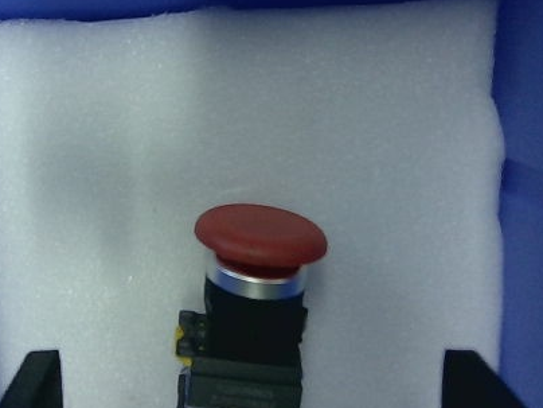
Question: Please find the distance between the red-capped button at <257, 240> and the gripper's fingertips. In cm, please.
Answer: 3 cm.

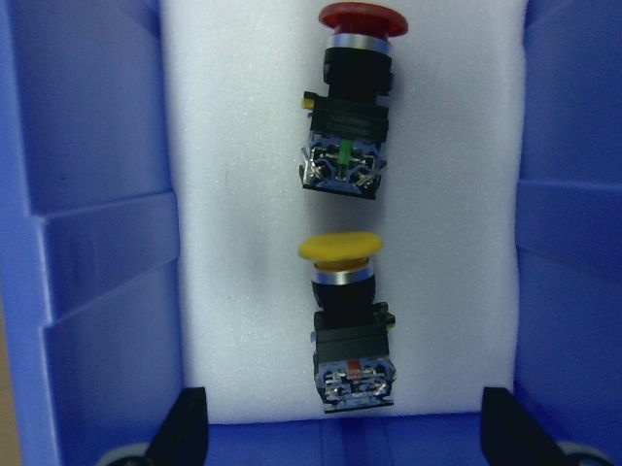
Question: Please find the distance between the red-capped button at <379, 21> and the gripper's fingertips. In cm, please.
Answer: 14 cm.

